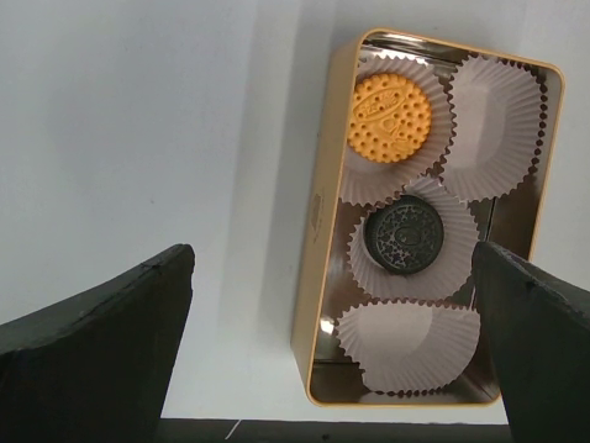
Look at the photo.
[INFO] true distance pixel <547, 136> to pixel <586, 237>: 11 centimeters
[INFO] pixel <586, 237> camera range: 31 centimeters
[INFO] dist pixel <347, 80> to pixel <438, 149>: 6 centimeters
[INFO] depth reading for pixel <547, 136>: 24 centimeters
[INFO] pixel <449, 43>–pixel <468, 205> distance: 9 centimeters
